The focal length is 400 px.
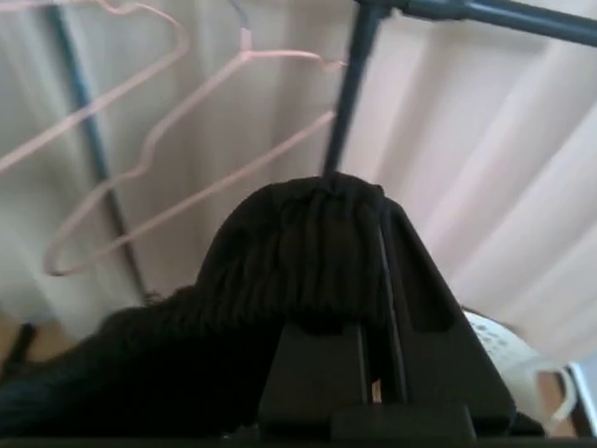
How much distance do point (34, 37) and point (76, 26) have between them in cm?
7.0

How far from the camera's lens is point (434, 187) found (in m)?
0.718

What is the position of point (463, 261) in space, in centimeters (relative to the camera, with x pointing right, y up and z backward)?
(38.7, -8.9, -92.2)

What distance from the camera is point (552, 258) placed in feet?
2.892

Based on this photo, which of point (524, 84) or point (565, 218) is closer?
point (524, 84)

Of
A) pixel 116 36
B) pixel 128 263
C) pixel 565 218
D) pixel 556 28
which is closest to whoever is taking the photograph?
pixel 556 28

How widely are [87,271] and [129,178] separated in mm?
479

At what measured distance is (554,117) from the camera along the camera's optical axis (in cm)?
58.6

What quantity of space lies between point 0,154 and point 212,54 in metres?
0.462

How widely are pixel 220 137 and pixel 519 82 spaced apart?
1.478 ft

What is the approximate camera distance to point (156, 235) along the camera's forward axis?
0.891 meters

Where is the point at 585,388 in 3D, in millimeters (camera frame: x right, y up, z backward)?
(968, -558, -1282)

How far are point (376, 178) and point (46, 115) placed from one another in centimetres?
55.1

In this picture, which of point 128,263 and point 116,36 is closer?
point 116,36

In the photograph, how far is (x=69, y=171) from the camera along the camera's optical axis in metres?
0.745

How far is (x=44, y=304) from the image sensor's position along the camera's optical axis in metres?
1.258

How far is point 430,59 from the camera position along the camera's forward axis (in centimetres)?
54.9

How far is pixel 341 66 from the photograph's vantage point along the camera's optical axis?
0.533 meters

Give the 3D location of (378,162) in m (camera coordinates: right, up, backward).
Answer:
(0.145, 0.111, -0.721)

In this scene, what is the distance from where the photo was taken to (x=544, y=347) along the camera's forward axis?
1243 mm

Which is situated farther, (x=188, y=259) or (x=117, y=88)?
(x=188, y=259)

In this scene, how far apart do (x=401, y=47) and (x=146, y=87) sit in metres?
0.370

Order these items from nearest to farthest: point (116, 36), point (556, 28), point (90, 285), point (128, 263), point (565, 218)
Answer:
point (556, 28), point (116, 36), point (565, 218), point (128, 263), point (90, 285)
